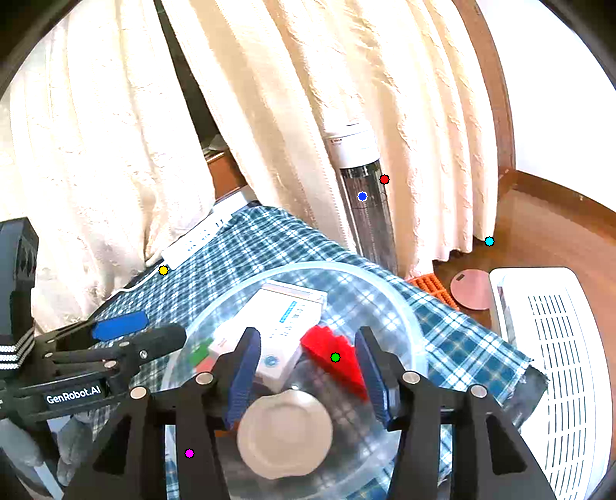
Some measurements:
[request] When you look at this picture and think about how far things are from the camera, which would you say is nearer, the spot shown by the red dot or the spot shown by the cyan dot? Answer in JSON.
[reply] {"value": "spot shown by the red dot"}
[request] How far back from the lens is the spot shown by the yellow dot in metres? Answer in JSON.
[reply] {"value_m": 0.486}
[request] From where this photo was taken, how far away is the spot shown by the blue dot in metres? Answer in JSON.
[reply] {"value_m": 0.588}
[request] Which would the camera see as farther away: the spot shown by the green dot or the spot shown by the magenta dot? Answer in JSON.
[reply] {"value": "spot shown by the green dot"}
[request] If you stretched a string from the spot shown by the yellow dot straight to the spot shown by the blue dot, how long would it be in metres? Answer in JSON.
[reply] {"value_m": 0.529}
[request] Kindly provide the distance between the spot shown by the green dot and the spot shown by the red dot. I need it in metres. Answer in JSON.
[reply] {"value_m": 0.759}
